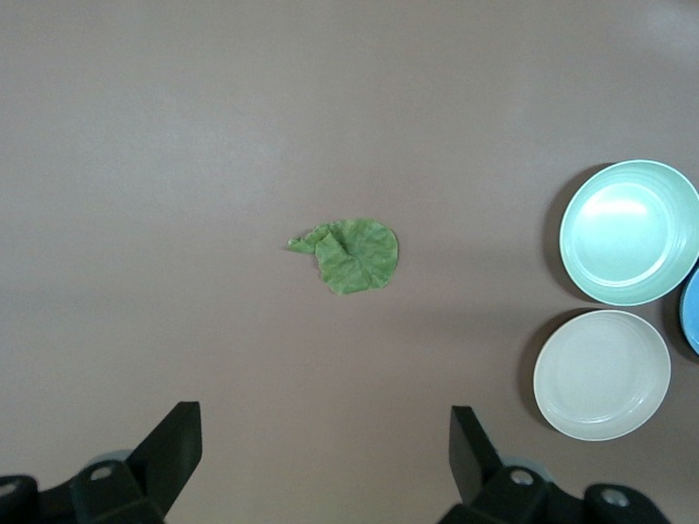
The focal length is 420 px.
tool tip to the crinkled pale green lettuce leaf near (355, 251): 0.431 meters
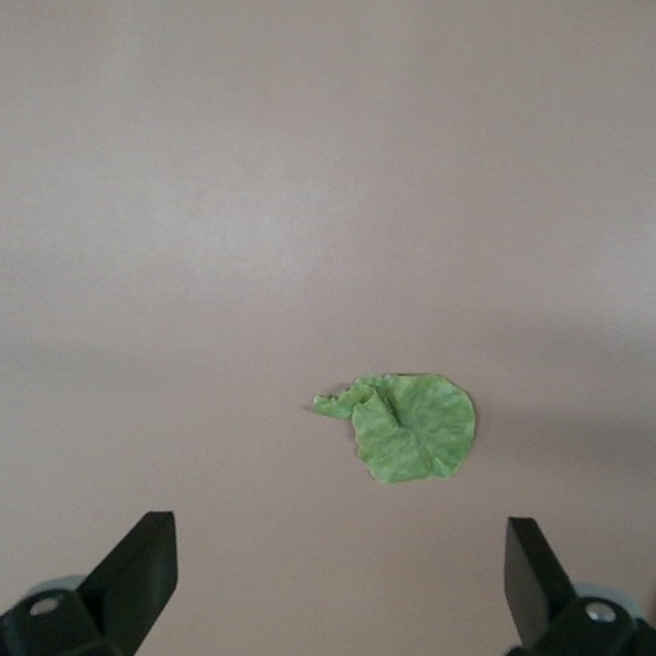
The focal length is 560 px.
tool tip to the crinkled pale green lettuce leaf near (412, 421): 0.359 meters
